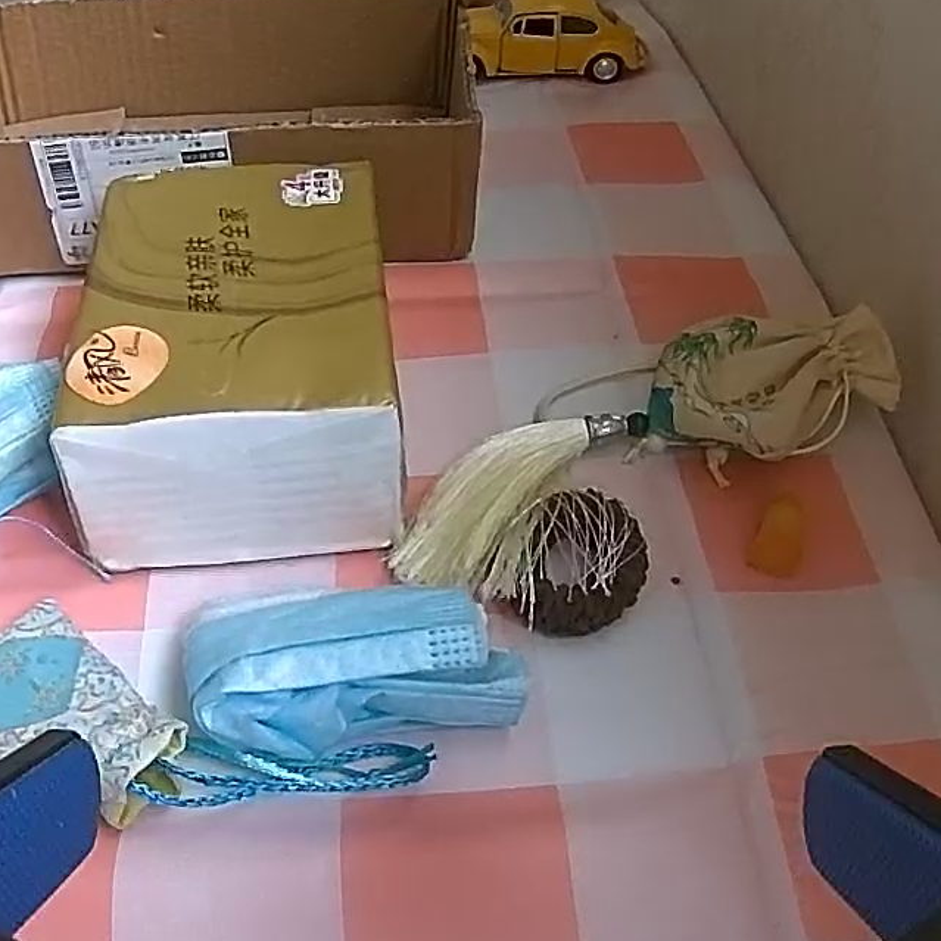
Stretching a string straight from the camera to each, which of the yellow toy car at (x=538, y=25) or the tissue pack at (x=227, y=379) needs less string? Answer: The tissue pack.
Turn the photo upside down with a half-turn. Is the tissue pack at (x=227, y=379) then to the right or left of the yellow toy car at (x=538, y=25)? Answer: Right.
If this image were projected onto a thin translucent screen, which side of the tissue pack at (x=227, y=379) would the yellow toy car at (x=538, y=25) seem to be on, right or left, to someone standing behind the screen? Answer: Left.
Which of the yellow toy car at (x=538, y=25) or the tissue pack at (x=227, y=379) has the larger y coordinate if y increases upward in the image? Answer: The yellow toy car.
